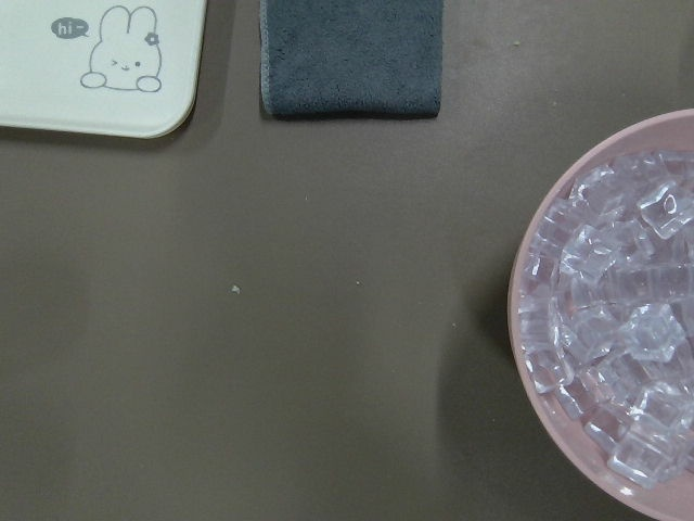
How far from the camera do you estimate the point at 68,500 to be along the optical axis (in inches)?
13.56

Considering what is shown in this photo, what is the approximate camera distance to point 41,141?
1.195 ft

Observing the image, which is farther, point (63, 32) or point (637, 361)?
point (63, 32)

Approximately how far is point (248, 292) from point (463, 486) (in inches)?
7.57

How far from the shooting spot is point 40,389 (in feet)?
1.154

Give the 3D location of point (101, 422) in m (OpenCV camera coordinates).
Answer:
(-0.171, 0.114, 0.347)

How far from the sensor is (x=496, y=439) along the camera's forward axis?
329 mm

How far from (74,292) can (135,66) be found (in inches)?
6.59

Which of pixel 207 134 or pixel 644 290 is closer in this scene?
pixel 644 290

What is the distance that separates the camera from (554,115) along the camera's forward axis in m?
0.341

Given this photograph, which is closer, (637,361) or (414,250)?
(637,361)

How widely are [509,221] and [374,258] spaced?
94 millimetres

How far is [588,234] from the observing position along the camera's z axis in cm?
27.4

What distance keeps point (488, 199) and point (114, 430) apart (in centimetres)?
30.2

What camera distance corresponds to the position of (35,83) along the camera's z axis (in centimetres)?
36.6

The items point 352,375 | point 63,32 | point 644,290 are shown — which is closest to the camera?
point 644,290

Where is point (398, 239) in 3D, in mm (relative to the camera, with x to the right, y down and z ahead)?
(34, -13, 343)

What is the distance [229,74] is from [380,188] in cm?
13.6

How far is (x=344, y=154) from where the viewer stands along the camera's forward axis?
349mm

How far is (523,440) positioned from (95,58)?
400 millimetres

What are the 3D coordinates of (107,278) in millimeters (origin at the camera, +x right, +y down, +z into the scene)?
(-170, 14, 354)

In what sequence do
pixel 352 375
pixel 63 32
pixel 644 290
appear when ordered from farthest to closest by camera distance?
pixel 63 32 → pixel 352 375 → pixel 644 290

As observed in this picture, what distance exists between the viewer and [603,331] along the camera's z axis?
0.280 meters
